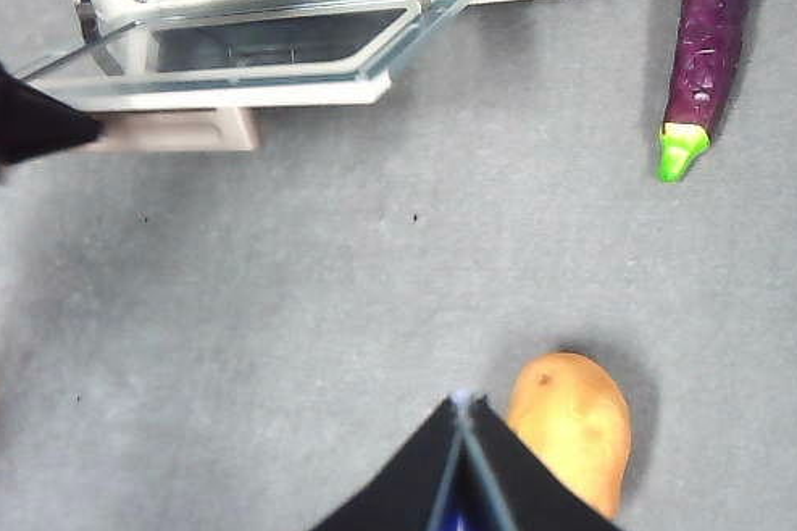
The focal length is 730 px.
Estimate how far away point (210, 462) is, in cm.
47.1
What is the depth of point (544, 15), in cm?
47.3
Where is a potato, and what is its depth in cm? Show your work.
Position in the image: (573, 430)
Endpoints: (523, 366), (626, 469)
Apparent span = sqrt((626 - 523)^2 + (469 - 366)^2) = 146 px
True span: about 7.1 cm
Distance from the camera = focal length * true span / apparent span = 730 * 7.1 / 146 = 35.5 cm
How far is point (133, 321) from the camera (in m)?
0.521
